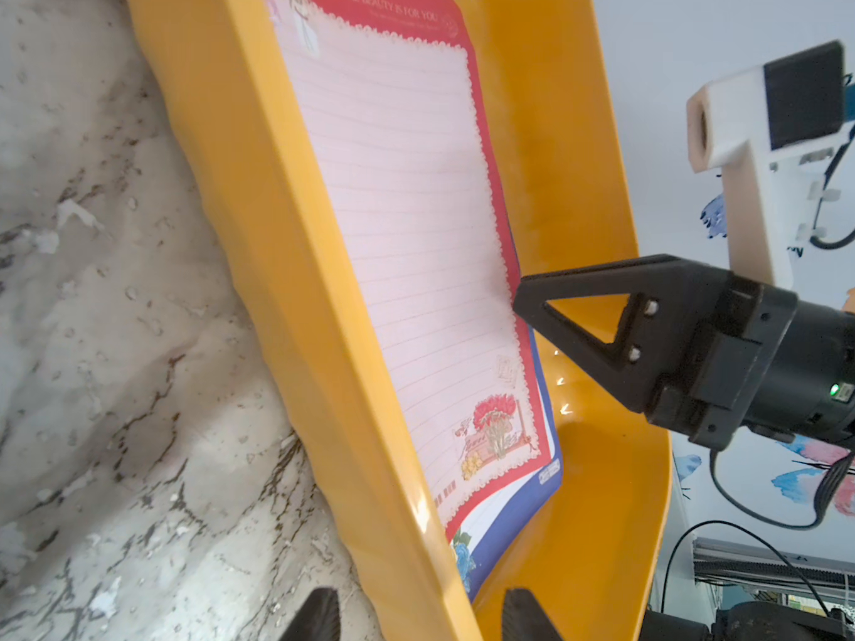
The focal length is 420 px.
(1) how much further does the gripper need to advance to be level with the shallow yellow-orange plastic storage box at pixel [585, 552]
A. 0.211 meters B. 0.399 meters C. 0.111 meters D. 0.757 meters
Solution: C.
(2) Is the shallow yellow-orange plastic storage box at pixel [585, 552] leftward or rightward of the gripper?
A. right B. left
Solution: A.
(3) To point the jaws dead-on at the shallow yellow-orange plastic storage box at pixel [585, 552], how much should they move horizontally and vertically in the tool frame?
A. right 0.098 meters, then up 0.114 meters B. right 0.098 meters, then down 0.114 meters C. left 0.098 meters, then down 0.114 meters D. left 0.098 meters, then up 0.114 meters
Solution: B.
